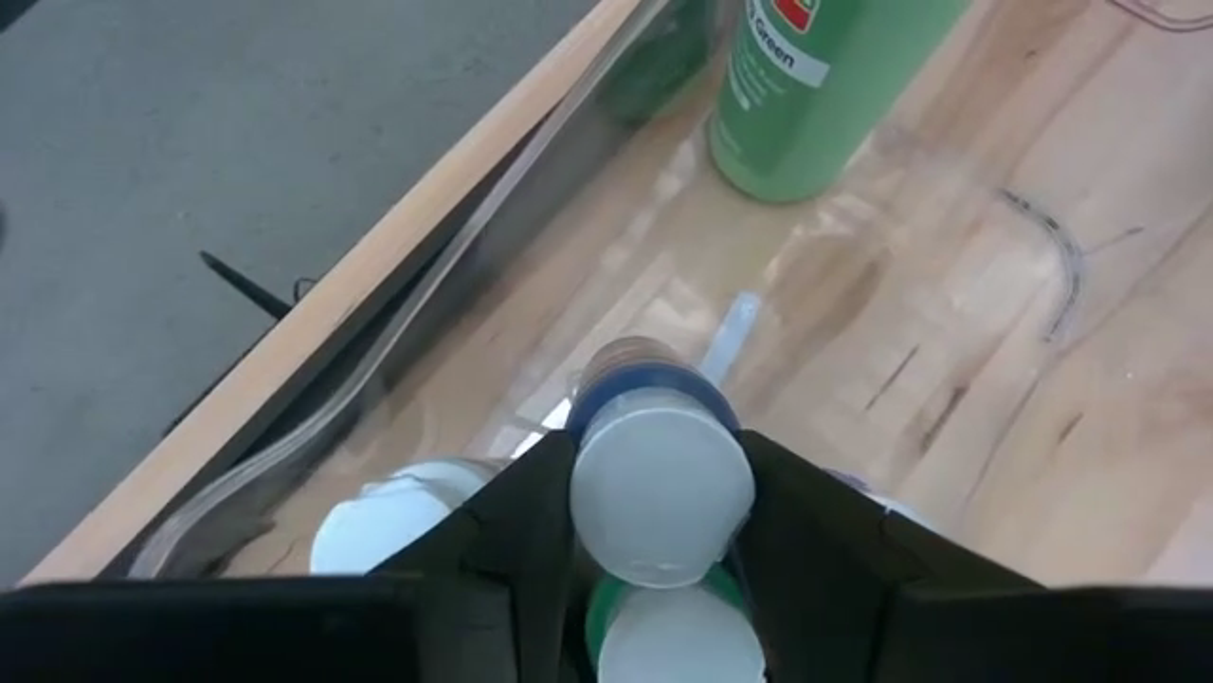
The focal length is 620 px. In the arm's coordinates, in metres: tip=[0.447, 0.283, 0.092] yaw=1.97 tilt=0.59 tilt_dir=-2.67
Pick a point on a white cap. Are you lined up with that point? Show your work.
White cap: pixel (658, 465)
Where the gripper would land: (667, 455)
Error right in the picture: about -0.002 m
Error up in the picture: about -0.002 m
Picture right, in the arm's axes = (cos(yaw), sin(yaw)) = (cos(1.97), sin(1.97)) = (-0.389, 0.921)
Picture up, in the arm's axes = (-sin(yaw), cos(yaw)) = (-0.921, -0.389)
Move = error right * picture right + error up * picture up = -0.002 * (-0.389, 0.921) + (-0.002) * (-0.921, -0.389) = (0.003, -0.001) m
Target = tip + move = (0.447, 0.283) + (0.003, -0.001) = (0.450, 0.282) m
Distance to move = sqrt(0.003^2 + (-0.001)^2) = 0.003 m
Lined up (within 0.02 m)? 0.003 < 0.02, so yes
